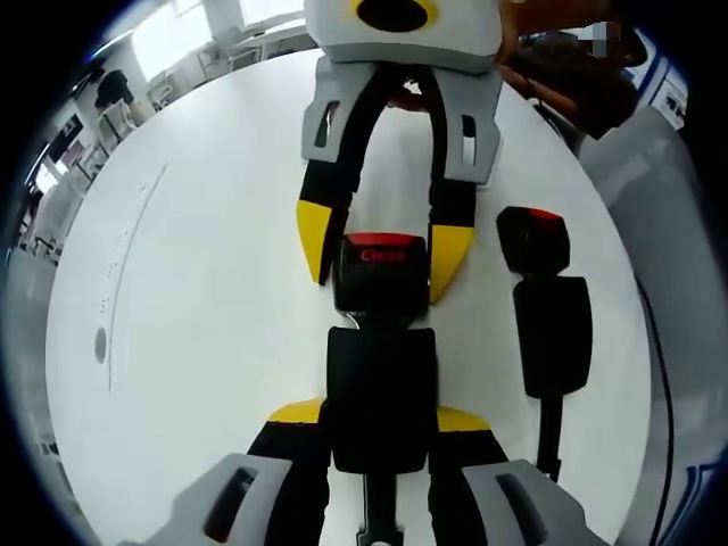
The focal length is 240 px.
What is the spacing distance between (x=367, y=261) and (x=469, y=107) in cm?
9.2

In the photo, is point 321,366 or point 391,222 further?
point 391,222

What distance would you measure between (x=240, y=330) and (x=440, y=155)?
0.151 metres

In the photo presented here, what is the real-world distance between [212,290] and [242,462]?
5.13 inches

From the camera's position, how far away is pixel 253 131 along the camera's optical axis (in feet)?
0.665

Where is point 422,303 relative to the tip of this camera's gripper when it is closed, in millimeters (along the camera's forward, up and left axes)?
(5, 53, -20)

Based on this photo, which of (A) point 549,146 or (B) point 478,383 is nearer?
(B) point 478,383

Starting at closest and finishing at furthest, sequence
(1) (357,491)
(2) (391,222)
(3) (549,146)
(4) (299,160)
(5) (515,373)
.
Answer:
(1) (357,491) < (5) (515,373) < (2) (391,222) < (4) (299,160) < (3) (549,146)

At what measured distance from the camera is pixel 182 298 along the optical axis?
0.460ft

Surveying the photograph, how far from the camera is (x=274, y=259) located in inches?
5.87

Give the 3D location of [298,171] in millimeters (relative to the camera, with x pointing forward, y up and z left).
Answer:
(176, 101, 65)

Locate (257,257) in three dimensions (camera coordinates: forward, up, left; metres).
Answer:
(0.150, 0.024, 0.082)

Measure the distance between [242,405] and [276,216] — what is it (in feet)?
0.434

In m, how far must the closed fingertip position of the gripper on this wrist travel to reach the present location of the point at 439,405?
0.033

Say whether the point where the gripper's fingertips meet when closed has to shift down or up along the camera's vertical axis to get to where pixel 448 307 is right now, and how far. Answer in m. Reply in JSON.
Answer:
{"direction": "up", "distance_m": 0.049}

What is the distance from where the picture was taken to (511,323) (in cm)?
13.6

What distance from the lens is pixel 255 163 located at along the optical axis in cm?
18.2

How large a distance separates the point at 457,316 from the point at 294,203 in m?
0.140

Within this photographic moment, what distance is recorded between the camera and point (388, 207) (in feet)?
0.532

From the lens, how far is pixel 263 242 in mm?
153

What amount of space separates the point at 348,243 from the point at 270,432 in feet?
0.306

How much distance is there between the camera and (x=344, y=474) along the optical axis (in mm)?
108

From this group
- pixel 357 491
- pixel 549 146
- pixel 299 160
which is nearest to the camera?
pixel 357 491

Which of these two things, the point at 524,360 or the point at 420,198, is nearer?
the point at 524,360

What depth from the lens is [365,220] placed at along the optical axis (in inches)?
6.24

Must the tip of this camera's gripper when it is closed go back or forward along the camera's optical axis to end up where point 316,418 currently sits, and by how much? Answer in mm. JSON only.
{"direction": "back", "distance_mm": 30}

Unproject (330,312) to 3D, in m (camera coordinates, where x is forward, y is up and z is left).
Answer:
(0.138, -0.012, 0.027)
